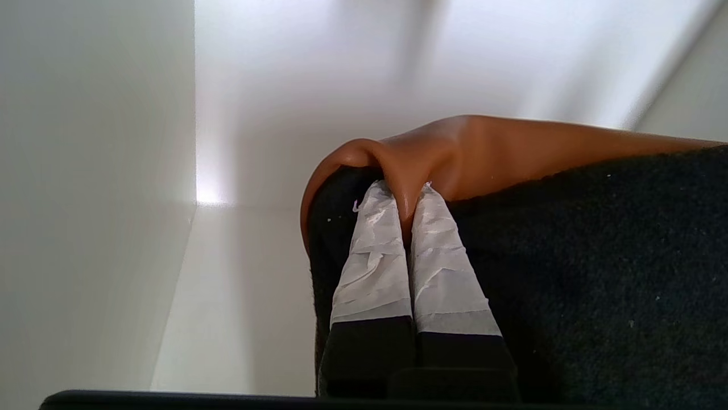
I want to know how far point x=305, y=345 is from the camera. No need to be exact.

45 centimetres

